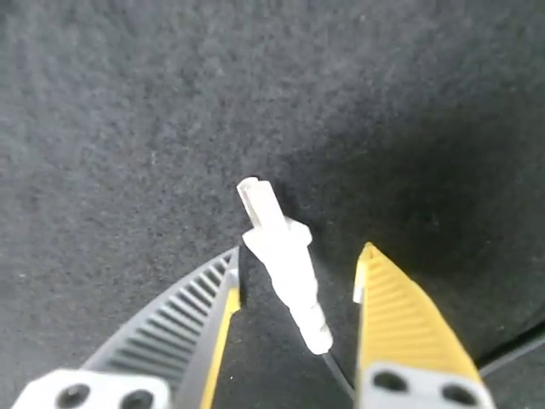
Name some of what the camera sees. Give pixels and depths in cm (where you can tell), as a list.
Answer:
- plug (285, 264): 11.3 cm
- prongs (254, 194)
- cloth (128, 102): 10.3 cm

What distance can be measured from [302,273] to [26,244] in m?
0.096

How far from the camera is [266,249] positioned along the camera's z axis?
0.372 ft

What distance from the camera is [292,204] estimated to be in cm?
11.5

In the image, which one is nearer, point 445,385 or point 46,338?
point 445,385

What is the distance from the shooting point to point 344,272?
12.8 centimetres

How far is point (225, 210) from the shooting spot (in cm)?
11.9

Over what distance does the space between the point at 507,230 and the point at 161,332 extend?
10.0 cm

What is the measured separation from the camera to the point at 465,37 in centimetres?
8.8

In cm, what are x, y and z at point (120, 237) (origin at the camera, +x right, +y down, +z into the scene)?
(-4.7, 1.2, 12.9)

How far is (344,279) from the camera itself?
0.129 metres

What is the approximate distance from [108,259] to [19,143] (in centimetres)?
4.6

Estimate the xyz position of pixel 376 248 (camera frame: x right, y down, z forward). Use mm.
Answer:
(36, 15, 121)

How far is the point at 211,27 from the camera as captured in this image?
0.300ft

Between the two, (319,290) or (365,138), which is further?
(319,290)

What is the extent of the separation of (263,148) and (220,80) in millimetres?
21

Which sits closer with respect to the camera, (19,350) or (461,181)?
(461,181)

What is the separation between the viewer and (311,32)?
90 millimetres
